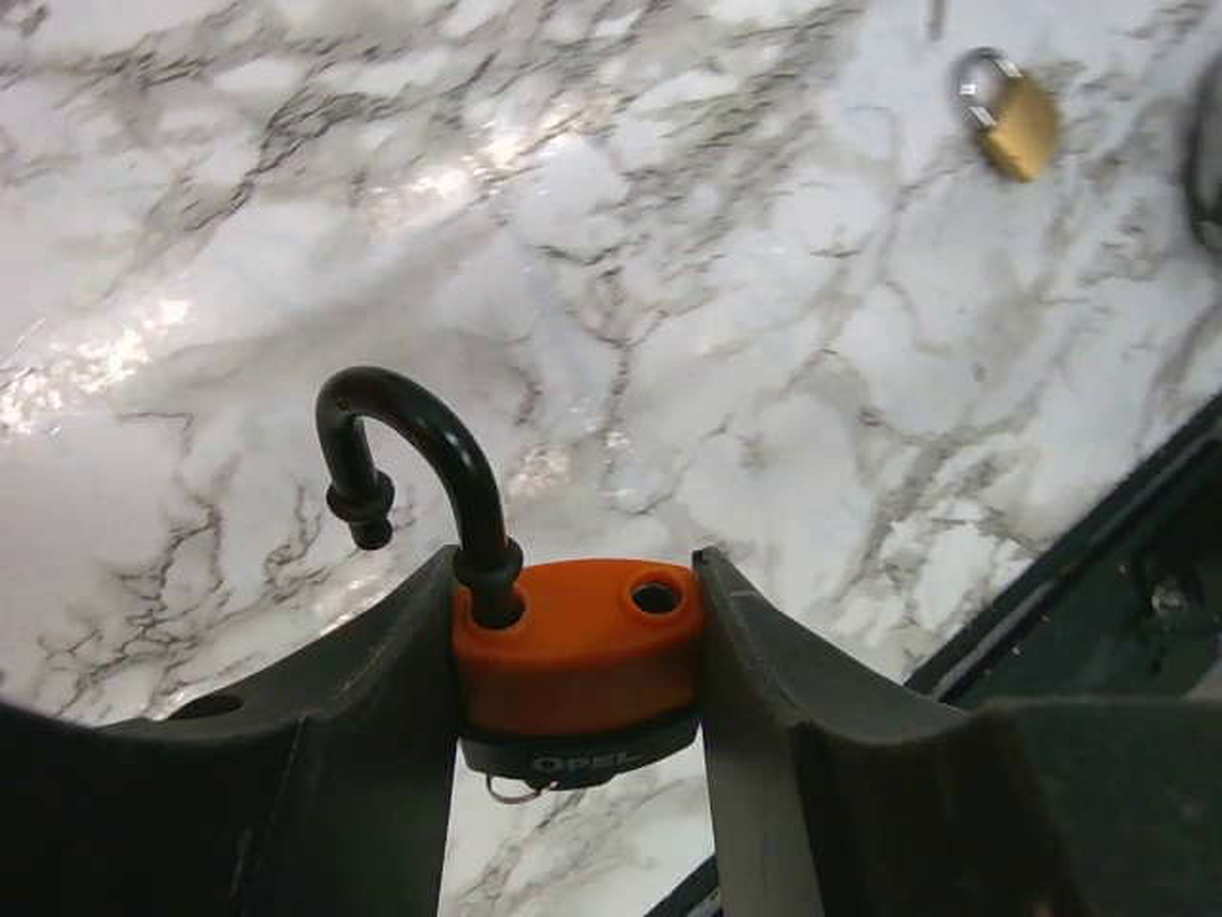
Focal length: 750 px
The small brass padlock appears at a camera distance of 31.8cm.
The small brass padlock measures 3.4cm across.
Measured end to end, the small brass padlock is approximately 5.7cm.
